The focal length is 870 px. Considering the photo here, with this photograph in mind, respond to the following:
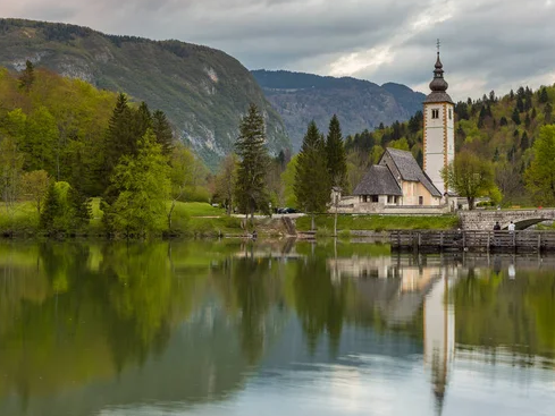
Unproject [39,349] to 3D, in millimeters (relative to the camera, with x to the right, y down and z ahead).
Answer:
(-6483, 3859, 23496)

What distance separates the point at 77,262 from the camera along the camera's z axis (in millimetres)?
53438

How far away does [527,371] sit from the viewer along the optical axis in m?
21.6

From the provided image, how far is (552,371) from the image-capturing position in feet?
71.0

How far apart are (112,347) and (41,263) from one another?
2982 cm

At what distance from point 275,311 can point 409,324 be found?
5498mm

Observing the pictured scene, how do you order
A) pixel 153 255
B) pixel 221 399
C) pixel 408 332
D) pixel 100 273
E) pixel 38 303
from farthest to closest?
pixel 153 255 > pixel 100 273 > pixel 38 303 > pixel 408 332 > pixel 221 399

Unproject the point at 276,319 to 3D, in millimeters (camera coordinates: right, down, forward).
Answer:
(-40, 3889, 30296)

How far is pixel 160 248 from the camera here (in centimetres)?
7116

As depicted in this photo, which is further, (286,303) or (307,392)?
(286,303)

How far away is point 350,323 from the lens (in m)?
29.4

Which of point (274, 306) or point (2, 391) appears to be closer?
point (2, 391)

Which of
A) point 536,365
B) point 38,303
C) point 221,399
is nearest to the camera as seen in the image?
point 221,399

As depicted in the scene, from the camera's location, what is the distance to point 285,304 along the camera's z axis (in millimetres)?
34410

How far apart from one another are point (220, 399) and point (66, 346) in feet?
23.1

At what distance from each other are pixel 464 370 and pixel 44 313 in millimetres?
15383

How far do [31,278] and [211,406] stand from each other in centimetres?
2652

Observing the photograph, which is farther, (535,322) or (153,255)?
(153,255)

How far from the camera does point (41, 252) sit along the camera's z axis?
2520 inches

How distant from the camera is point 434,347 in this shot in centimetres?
2481

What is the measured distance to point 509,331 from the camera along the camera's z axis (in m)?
27.7

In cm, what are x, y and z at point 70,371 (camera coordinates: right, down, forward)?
(-502, 397, 2100)

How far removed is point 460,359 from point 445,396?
394 centimetres
